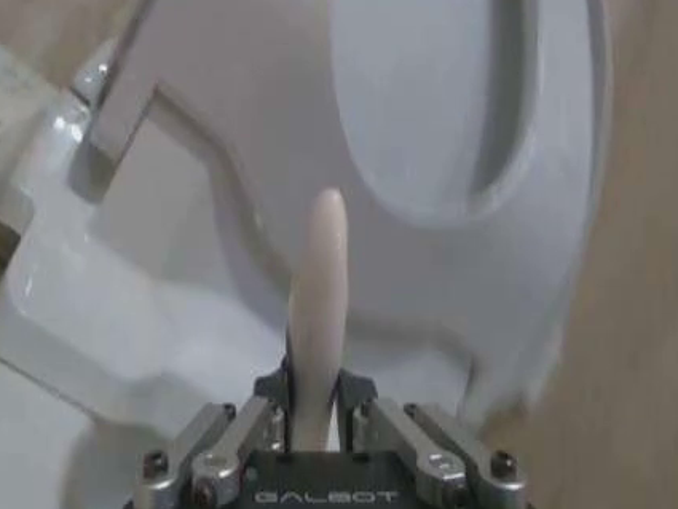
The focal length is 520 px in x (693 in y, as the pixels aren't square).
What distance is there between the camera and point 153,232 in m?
0.349

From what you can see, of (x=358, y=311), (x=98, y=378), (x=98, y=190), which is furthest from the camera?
(x=358, y=311)

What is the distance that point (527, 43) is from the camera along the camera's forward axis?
48.0 cm

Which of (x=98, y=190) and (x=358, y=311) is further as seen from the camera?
(x=358, y=311)

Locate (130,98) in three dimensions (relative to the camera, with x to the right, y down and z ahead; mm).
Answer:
(-141, -79, 335)

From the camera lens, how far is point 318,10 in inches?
13.94

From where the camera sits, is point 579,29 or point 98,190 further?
point 579,29

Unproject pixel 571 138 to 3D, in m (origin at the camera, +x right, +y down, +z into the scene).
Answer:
(0.209, -0.079, 0.486)

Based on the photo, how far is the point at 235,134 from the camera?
0.360 meters

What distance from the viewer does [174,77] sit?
13.41 inches

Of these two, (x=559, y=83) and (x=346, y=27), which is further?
(x=559, y=83)

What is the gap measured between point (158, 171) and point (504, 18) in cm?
34.8

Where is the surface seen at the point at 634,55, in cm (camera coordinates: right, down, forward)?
(50.9, -26.0, 93.6)

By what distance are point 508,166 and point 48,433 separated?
1.215 feet

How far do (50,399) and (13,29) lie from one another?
458 millimetres

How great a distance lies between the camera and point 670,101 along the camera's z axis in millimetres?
846

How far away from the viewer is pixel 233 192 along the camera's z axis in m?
0.373

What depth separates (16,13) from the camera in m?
0.575

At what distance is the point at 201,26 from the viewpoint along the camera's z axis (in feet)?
1.104

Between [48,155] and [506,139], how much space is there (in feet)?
1.200

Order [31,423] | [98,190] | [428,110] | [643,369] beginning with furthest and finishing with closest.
1. [643,369]
2. [428,110]
3. [98,190]
4. [31,423]

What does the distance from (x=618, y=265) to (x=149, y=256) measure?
2.330ft

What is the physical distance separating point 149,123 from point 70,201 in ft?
0.211
